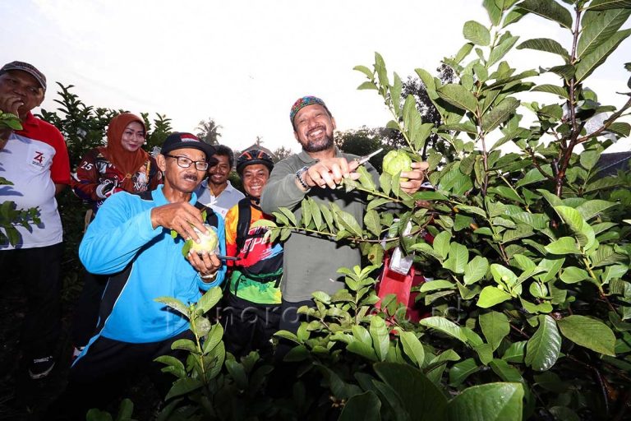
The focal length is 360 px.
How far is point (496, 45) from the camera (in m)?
0.690
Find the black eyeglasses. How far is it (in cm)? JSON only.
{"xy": [189, 162], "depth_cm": 143.4}
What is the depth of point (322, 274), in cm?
151.1
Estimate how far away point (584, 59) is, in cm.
61.9
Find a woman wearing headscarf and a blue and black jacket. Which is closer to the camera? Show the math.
Woman wearing headscarf: pixel (103, 185), depth ≈ 209.5 cm
Blue and black jacket: pixel (141, 268), depth ≈ 128.9 cm
Compare the depths: 128.9 < 209.5
Closer: blue and black jacket
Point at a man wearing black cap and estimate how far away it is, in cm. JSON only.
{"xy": [146, 274], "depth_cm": 129.0}
